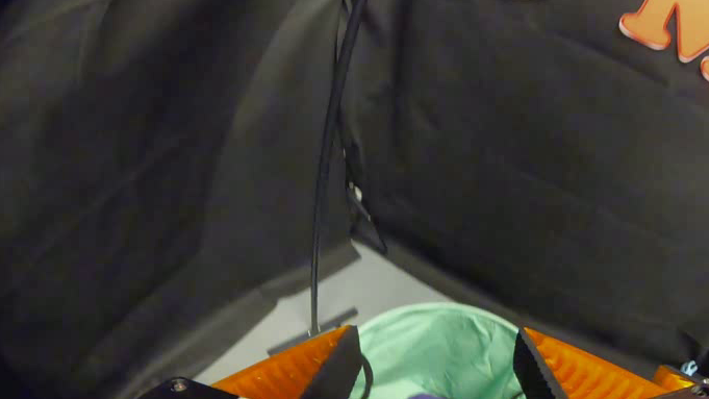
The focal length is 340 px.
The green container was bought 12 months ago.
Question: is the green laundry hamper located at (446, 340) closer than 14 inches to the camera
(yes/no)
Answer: No.

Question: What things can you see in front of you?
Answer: Black cloth walls, pale floor, dark cable or pole, green round container, orange gripper fingers, orange lettering

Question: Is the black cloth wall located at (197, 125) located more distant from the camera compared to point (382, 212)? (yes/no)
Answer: No.

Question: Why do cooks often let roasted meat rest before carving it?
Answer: So it keeps more of its juices

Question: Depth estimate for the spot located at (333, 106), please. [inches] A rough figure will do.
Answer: 22

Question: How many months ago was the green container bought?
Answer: The green container was bought 12 months ago.

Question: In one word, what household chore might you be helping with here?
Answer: Laundry

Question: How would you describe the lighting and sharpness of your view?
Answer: Dim background, slightly soft focus

